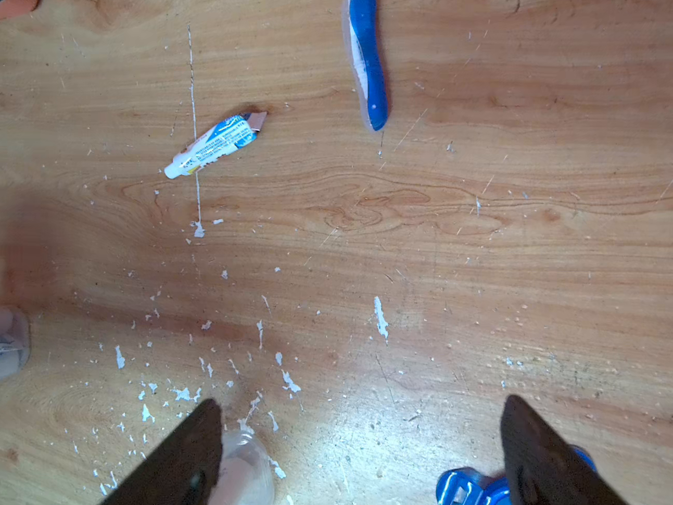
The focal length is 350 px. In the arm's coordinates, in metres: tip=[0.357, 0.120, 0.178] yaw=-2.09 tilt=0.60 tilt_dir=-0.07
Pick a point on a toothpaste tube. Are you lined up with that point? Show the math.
Toothpaste tube: at (233, 132)
Where the gripper would land if lowered straight down: (429, 309)
Error right in the image ≈ -0.151 m
Error up in the image ≈ 0.126 m
Image right, in the arm's axes = (cos(yaw), sin(yaw)) = (cos(-2.09), sin(-2.09)) = (-0.496, -0.868)
Image up, in the arm's axes = (-sin(yaw), cos(yaw)) = (0.868, -0.496)
Move = error right × image right + error up × image up = -0.151 × (-0.496, -0.868) + 0.126 × (0.868, -0.496) = (0.184, 0.069) m
Target = tip + move = (0.357, 0.120) + (0.184, 0.069) = (0.541, 0.189) m
Length of the move = √(0.184² + 0.069²) = 0.197 m
Lined up (within 0.02 m)? 0.197 ≥ 0.02, so no
